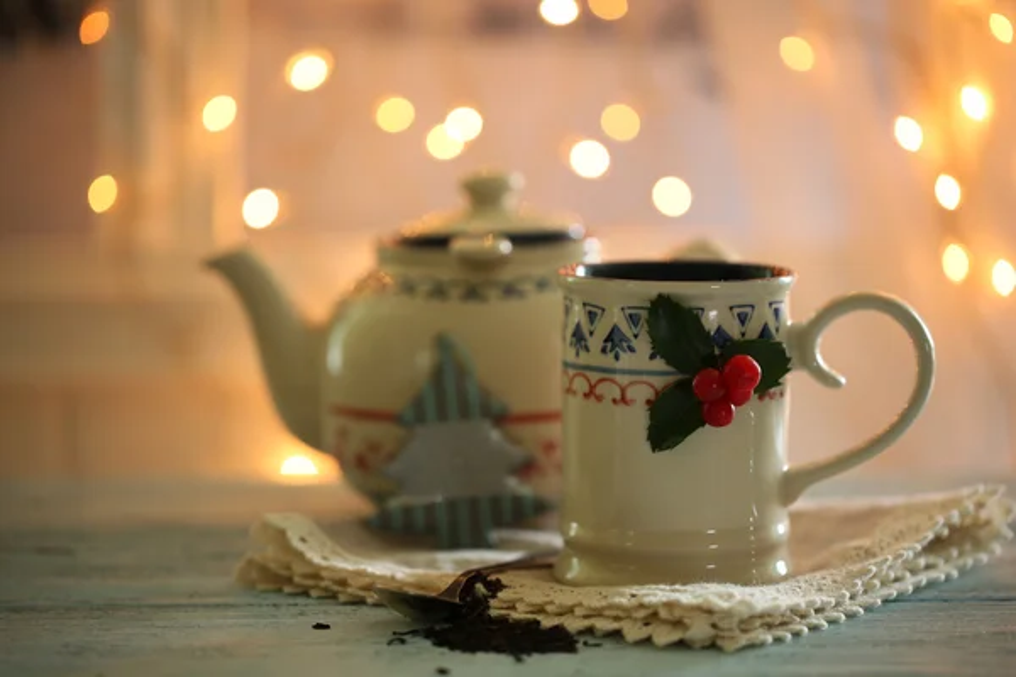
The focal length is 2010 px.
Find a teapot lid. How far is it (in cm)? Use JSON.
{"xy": [491, 217], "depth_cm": 85.6}
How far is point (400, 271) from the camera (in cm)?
83.7
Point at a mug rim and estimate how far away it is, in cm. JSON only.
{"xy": [679, 273], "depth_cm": 77.4}
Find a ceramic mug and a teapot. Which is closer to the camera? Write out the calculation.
Ceramic mug: pixel (713, 464), depth: about 71.6 cm
Teapot: pixel (417, 327), depth: about 82.0 cm
Comparison: 71.6 < 82.0
Closer to the camera: ceramic mug
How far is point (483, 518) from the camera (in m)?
0.82
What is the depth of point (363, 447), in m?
0.82
